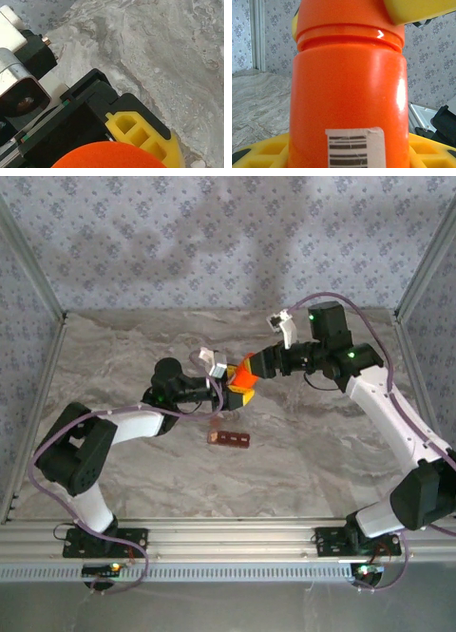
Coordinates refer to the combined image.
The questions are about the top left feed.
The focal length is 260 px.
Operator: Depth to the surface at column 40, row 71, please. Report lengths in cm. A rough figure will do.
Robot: The camera is 14 cm from the surface at column 40, row 71.
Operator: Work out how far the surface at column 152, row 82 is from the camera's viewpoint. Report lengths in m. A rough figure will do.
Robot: 0.46 m from the camera.
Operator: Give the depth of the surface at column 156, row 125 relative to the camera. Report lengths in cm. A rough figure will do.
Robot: Approximately 15 cm.
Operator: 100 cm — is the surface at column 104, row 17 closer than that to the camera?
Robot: Yes
